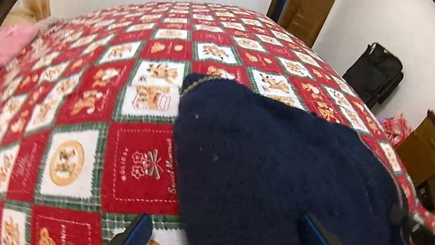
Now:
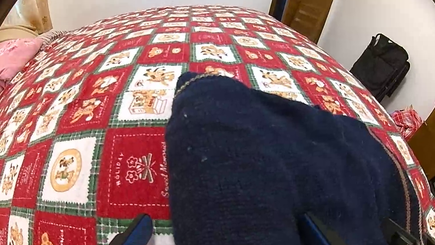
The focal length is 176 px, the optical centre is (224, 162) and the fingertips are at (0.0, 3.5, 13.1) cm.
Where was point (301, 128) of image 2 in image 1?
[299, 133]
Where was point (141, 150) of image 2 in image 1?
[146, 146]
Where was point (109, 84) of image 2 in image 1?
[110, 77]
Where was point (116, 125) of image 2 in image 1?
[120, 120]
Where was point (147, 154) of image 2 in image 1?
[152, 150]
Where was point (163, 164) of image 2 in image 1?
[168, 160]
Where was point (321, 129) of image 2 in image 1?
[317, 135]
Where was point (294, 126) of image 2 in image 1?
[293, 131]
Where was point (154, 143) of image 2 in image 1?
[160, 140]
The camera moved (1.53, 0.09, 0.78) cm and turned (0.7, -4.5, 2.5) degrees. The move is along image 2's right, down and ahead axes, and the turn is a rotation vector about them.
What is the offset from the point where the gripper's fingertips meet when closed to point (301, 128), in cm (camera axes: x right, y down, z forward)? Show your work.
Same point in image 1: (299, 133)
Lens distortion: small
With the camera's turn undone = (299, 133) rotated by (-0.7, 4.5, -2.5) degrees = (314, 130)
Shift in x = 314 - 301 = 13 px
Pixels from centre = 314 - 224 = 90 px
Depth = (focal length × move right - pixels from centre × move ahead) / shift = (176 × 1.53 - 90 × 0.78) / 13 = (269.28 - 70.2) / 13 = 199.08 / 13 = 15.3 cm
Right of the camera ≈ 7.2 cm
Down from the camera ≈ -3.3 cm
From the fingertips = (right, down, depth) - fingertips = (7.2, -3.3, 15.3) - (0.0, 3.5, 13.1) = (7.2, -6.8, 2.2) cm
Would the fingertips close on that exact spot? no
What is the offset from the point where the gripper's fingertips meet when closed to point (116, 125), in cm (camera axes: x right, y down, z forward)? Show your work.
Same point in image 1: (120, 120)
Lens distortion: large, but it mostly cancels out here
With the camera's turn undone = (120, 120) rotated by (-0.7, 4.5, -2.5) degrees = (137, 128)
Shift in x = 137 - 116 = 21 px
Pixels from centre = 137 - 224 = -87 px
Depth = (focal length × move right - pixels from centre × move ahead) / shift = (176 × 1.53 - (-87) × 0.78) / 21 = (269.28 - (-67.86)) / 21 = 337.14 / 21 = 16.1 cm
Right of the camera ≈ -11.7 cm
Down from the camera ≈ -4.0 cm
From the fingertips = (right, down, depth) - fingertips = (-11.7, -4.0, 16.1) - (0.0, 3.5, 13.1) = (-11.7, -7.5, 3.0) cm
Would the fingertips close on that exact spot? no
